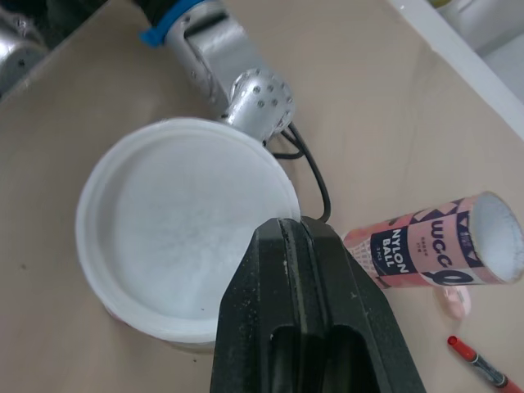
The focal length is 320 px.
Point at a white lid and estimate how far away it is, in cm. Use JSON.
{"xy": [181, 222], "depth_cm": 10.9}
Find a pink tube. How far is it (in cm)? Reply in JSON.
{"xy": [434, 246], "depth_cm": 23.9}
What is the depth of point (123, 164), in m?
0.100
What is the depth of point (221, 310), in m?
0.061
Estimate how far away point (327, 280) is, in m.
0.063
